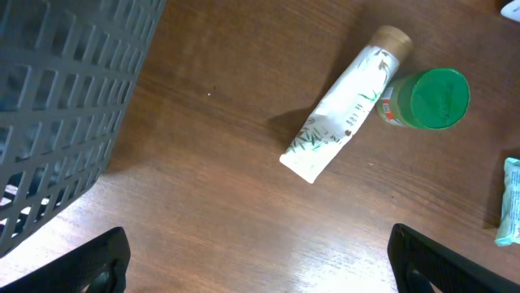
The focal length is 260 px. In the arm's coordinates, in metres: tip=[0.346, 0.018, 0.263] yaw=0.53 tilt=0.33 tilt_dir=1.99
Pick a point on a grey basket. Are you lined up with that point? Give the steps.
Grey basket: at (75, 41)
Going straight down, the gripper lands at: (252, 146)
Gap right in the picture ≈ -0.122 m
Gap up in the picture ≈ 0.093 m
Picture right, in the arm's axes = (cos(yaw), sin(yaw)) = (cos(0.53), sin(0.53)) = (0.863, 0.506)
Picture up, in the arm's axes = (-sin(yaw), cos(yaw)) = (-0.506, 0.863)
Move = gap right * picture right + gap up * picture up = -0.122 * (0.863, 0.506) + 0.093 * (-0.506, 0.863) = (-0.152, 0.019) m
Goal = tip + move = (0.346, 0.018) + (-0.152, 0.019) = (0.194, 0.037) m
Length of the move = sqrt((-0.152)^2 + 0.019^2) = 0.153 m
Lined up (within 0.02 m)? 0.153 >= 0.02, so no
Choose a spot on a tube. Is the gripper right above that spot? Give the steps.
Tube: at (336, 118)
Going straight down, the gripper lands at: (252, 146)
Gap right in the picture ≈ 0.107 m
Gap up in the picture ≈ 0.040 m
Picture right, in the arm's axes = (cos(yaw), sin(yaw)) = (cos(0.53), sin(0.53)) = (0.863, 0.506)
Picture up, in the arm's axes = (-sin(yaw), cos(yaw)) = (-0.506, 0.863)
Move = gap right * picture right + gap up * picture up = 0.107 * (0.863, 0.506) + 0.040 * (-0.506, 0.863) = (0.072, 0.089) m
Goal = tip + move = (0.346, 0.018) + (0.072, 0.089) = (0.418, 0.107) m
Length of the move = sqrt(0.072^2 + 0.089^2) = 0.114 m
Lined up (within 0.02 m)? 0.114 >= 0.02, so no
